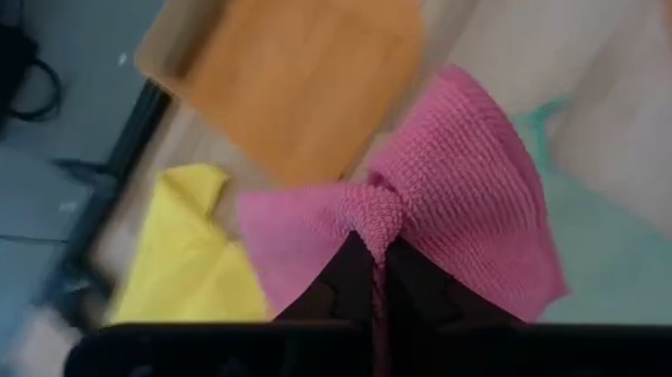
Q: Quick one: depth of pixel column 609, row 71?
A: Approx. 292 mm
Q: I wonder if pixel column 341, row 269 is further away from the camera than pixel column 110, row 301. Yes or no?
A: No
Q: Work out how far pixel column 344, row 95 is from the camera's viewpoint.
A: Approx. 367 mm
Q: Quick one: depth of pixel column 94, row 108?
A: Approx. 486 mm
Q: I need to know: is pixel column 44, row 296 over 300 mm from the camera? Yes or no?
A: Yes
